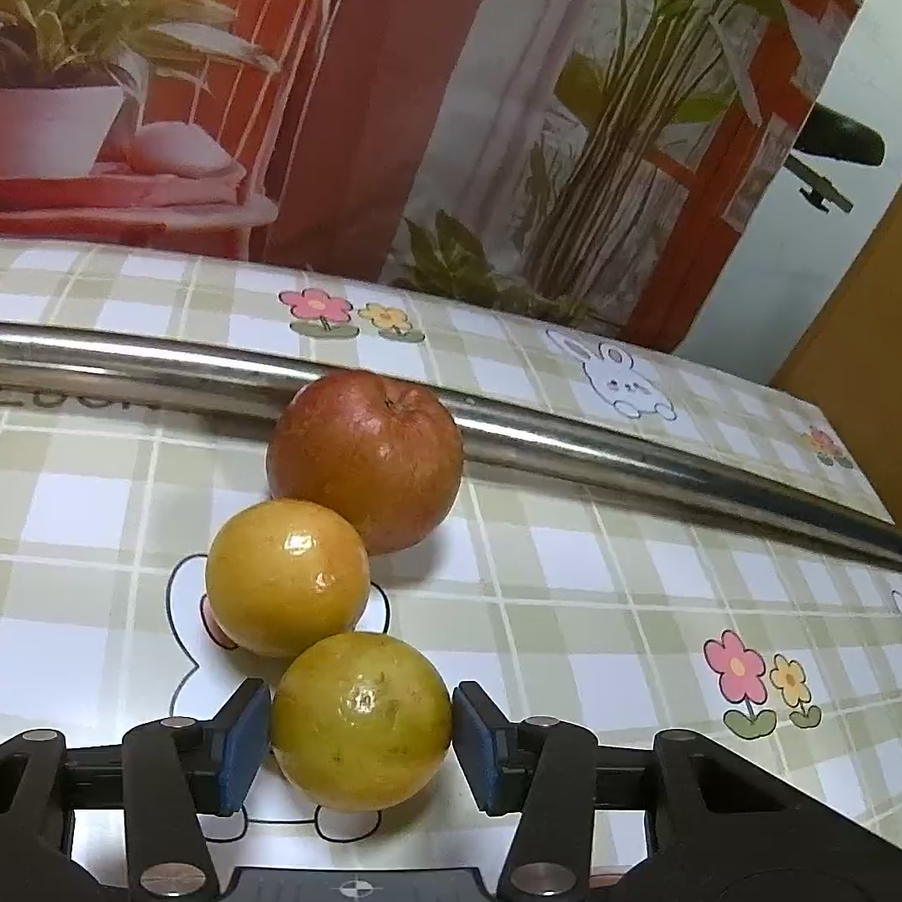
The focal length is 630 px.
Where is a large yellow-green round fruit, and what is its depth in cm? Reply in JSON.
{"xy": [362, 706], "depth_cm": 12.9}
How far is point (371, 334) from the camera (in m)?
0.31
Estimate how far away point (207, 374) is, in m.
0.22
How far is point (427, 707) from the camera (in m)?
0.13
